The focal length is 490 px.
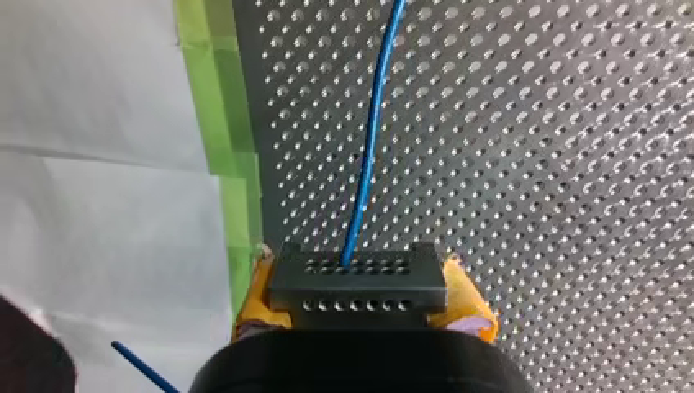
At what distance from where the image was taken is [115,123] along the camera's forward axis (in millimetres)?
473

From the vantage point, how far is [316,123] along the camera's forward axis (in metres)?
0.436

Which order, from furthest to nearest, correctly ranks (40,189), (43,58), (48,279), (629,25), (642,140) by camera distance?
(48,279) > (40,189) > (43,58) > (642,140) > (629,25)

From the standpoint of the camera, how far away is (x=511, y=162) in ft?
1.374

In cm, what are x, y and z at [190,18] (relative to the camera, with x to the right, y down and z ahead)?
(-13.1, -15.8, 40.9)

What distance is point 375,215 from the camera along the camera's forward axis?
0.470 m

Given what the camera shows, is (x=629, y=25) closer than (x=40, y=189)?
Yes

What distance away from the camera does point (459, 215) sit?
45.1 cm

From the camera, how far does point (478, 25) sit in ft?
1.224

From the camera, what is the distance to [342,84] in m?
0.412

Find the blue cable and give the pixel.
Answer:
(372, 148)

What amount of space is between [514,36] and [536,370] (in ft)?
1.119

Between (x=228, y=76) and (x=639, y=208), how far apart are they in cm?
36.9

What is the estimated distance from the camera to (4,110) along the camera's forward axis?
49.5cm

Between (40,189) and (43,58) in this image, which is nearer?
(43,58)

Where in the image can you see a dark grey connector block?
(357, 274)

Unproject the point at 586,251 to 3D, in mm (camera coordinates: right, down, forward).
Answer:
(214, 37, 445)

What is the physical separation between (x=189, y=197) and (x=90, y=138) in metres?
0.111

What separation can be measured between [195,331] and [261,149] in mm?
263
